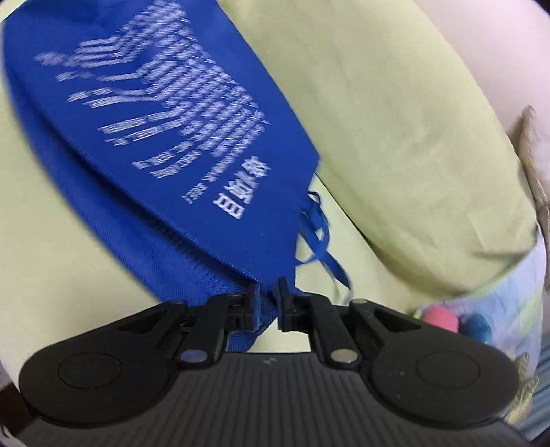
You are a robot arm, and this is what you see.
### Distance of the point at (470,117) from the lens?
Around 39.7 cm

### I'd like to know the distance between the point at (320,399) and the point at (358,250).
Around 50.5 cm

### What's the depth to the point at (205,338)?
Around 6.7 cm

